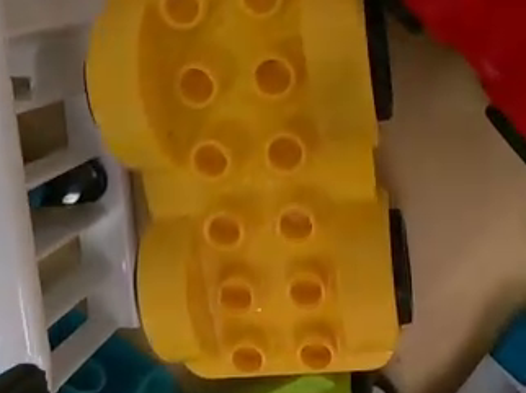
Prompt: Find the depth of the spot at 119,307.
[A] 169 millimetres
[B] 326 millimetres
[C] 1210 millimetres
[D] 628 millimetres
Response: [A]

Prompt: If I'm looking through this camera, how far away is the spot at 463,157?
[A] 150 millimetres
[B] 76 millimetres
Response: [A]

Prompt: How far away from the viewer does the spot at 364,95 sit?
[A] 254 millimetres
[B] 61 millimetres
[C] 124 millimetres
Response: [C]

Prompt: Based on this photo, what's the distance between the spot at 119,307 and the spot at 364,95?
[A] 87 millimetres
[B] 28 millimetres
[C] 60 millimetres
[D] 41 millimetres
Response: [A]

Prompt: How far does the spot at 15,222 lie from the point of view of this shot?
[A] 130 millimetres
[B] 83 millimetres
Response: [A]

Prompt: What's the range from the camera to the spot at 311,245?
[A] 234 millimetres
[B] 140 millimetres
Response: [B]

